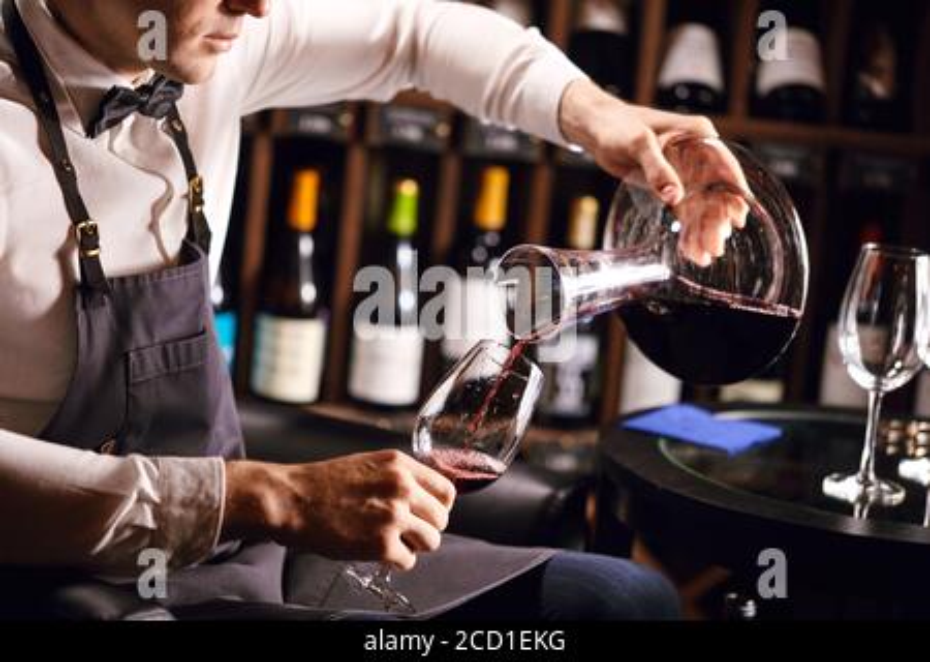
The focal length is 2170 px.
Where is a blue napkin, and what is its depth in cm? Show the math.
Location: (703, 429)
Endpoints: (627, 420), (778, 437)
Apparent span = sqrt((778 - 627)**2 + (437 - 420)**2) = 152 px
Actual span ~ 15.1 cm
Distance from the camera = focal length * actual span / apparent span = 2170 * 15.1 / 152 = 215.6 cm
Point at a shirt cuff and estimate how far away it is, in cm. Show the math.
Location: (548, 94)
Endpoints: (540, 137), (556, 48)
Apparent span = sqrt((556 - 540)**2 + (137 - 48)**2) = 90 px
Actual span ~ 8.6 cm
Distance from the camera = focal length * actual span / apparent span = 2170 * 8.6 / 90 = 207.4 cm
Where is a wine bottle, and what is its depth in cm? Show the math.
Location: (292, 305)
Endpoints: (284, 400), (304, 170)
Apparent span = sqrt((304 - 284)**2 + (400 - 170)**2) = 231 px
Actual span ~ 30.7 cm
Distance from the camera = focal length * actual span / apparent span = 2170 * 30.7 / 231 = 288.4 cm
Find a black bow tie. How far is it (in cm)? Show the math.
Location: (135, 102)
Endpoints: (87, 131), (182, 85)
Apparent span = sqrt((182 - 87)**2 + (131 - 85)**2) = 106 px
Actual span ~ 8.9 cm
Distance from the camera = focal length * actual span / apparent span = 2170 * 8.9 / 106 = 182.2 cm
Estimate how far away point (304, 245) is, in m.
3.030
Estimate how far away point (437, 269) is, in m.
2.916
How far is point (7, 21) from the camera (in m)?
1.788
